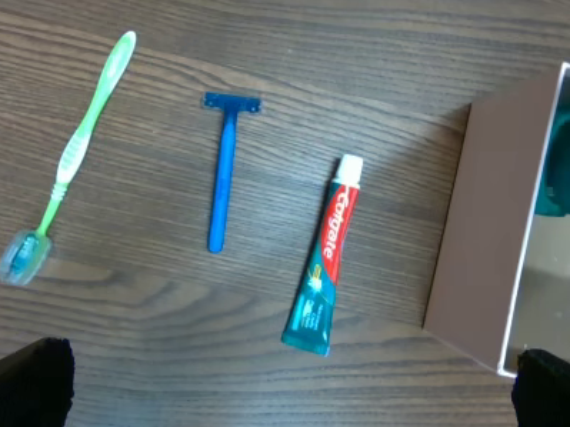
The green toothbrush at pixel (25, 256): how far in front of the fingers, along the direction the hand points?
In the gripper's forward direction, the gap from the tips to the green toothbrush at pixel (25, 256) measures 18.0 cm.
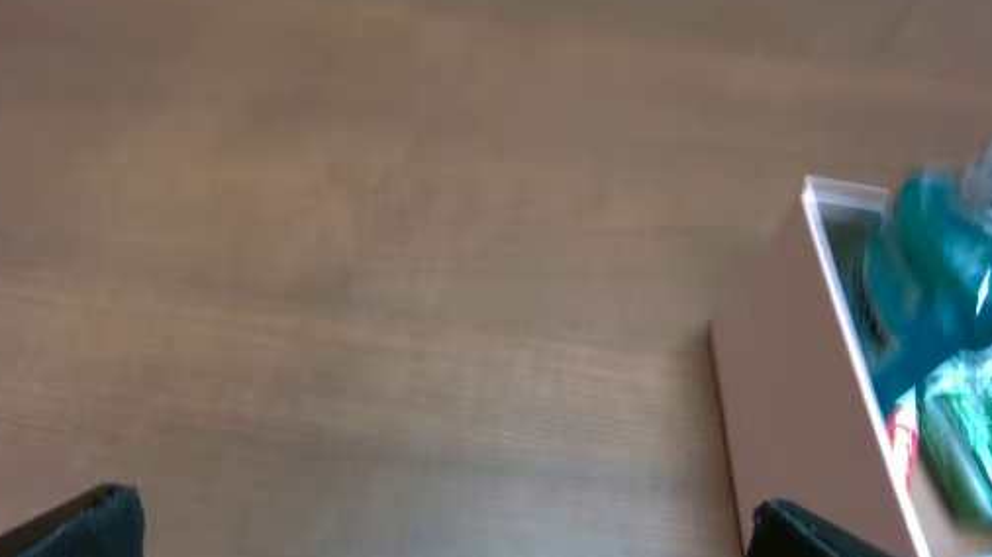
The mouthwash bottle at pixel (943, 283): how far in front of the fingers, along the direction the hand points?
In the gripper's forward direction, the gap from the tips to the mouthwash bottle at pixel (943, 283) measures 12.9 cm.
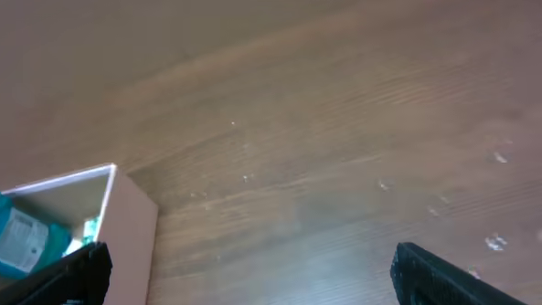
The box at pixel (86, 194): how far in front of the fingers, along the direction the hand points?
In the gripper's forward direction, the gap from the tips to the box at pixel (86, 194) measures 24.0 cm.
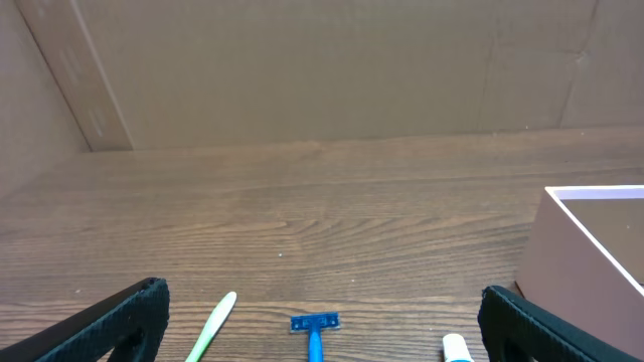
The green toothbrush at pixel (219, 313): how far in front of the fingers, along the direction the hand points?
In the gripper's forward direction, the gap from the tips to the green toothbrush at pixel (219, 313) measures 13.7 cm.
